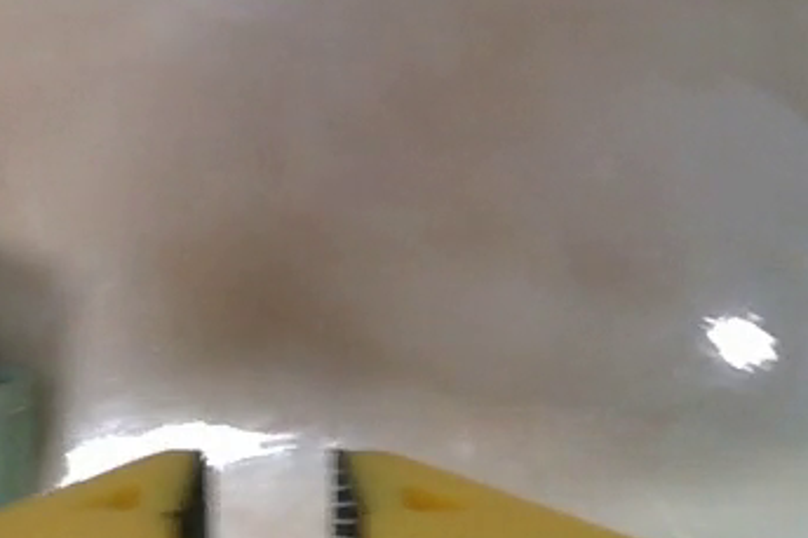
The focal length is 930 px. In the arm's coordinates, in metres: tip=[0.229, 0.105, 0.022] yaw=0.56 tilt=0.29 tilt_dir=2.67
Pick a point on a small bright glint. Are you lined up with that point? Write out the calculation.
Small bright glint: at (738, 339)
Where the gripper would land: (294, 416)
Gap right in the picture ~ 0.049 m
Gap up in the picture ~ 0.012 m
Picture right, in the arm's axes = (cos(yaw), sin(yaw)) = (cos(0.56), sin(0.56)) = (0.847, 0.531)
Picture up, in the arm's axes = (-sin(yaw), cos(yaw)) = (-0.531, 0.847)
Move = gap right * picture right + gap up * picture up = 0.049 * (0.847, 0.531) + 0.012 * (-0.531, 0.847) = (0.035, 0.036) m
New position = tip + move = (0.229, 0.105) + (0.035, 0.036) = (0.264, 0.141) m
Length of the move = sqrt(0.035**2 + 0.036**2) = 0.050 m
Lined up (within 0.02 m)? 0.050 >= 0.02, so no
